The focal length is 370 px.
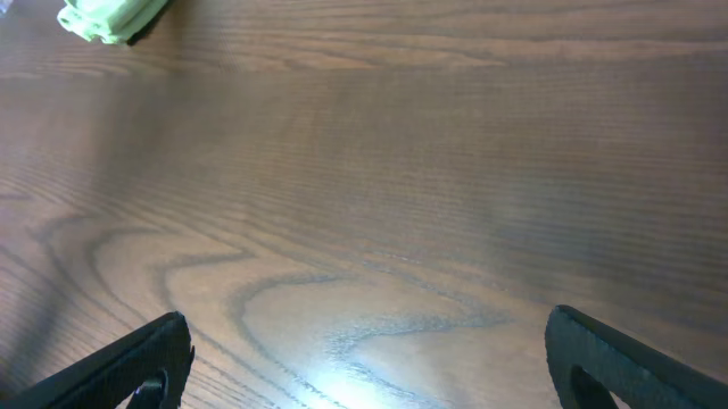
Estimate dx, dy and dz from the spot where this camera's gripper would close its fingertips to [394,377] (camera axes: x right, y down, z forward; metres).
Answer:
(0.021, 0.075, 0.137)

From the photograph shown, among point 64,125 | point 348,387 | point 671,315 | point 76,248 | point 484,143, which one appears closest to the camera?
point 671,315

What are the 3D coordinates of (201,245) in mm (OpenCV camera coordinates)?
(-141, 38, 327)

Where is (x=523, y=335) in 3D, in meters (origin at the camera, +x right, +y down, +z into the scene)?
(0.094, 0.077, 0.212)

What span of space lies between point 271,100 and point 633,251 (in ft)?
1.01

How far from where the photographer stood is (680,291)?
19.3cm

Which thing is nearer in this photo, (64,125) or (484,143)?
(484,143)

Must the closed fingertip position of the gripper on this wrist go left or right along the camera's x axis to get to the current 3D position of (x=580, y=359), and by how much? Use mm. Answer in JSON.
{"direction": "right", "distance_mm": 45}

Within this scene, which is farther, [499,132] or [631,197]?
[499,132]

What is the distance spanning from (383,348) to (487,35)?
9.69 inches

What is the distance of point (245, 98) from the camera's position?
37.0 centimetres

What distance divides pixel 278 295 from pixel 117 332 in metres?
0.17

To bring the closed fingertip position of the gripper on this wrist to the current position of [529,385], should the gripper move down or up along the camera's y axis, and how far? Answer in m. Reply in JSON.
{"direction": "down", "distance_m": 0.067}

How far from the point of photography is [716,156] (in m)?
0.21

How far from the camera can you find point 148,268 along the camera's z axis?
1.120 feet

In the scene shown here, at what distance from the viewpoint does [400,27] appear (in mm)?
324

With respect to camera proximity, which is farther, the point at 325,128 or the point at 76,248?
the point at 76,248

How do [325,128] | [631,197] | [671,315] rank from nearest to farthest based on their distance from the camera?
1. [671,315]
2. [631,197]
3. [325,128]

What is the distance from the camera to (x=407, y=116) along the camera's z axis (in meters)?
0.29

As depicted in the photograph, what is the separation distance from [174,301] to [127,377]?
0.27 m

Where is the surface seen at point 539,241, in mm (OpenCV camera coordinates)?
(110, 24, 226)

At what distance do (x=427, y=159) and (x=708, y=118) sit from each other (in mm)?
166

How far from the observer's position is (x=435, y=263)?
246mm

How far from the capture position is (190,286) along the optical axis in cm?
31.6

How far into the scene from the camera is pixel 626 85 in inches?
9.32

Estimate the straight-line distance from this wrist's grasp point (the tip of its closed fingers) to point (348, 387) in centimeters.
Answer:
16.9

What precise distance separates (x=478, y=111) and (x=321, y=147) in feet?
0.42
